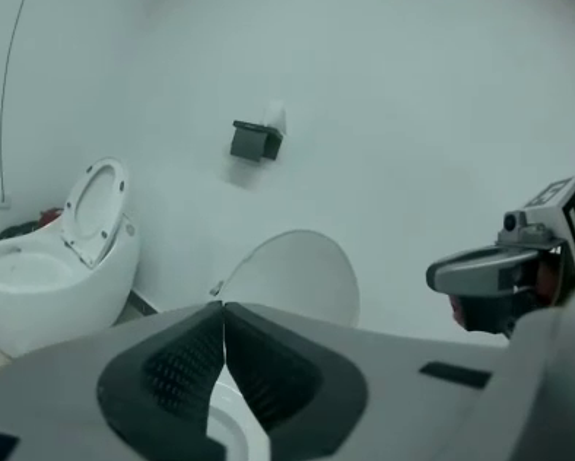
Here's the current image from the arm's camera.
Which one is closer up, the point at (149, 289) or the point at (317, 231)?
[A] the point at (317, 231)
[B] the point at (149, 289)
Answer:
A
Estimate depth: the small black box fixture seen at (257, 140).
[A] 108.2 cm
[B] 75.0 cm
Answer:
B
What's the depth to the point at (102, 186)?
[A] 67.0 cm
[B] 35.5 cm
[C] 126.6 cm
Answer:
A
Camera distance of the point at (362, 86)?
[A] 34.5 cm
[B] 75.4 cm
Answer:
B
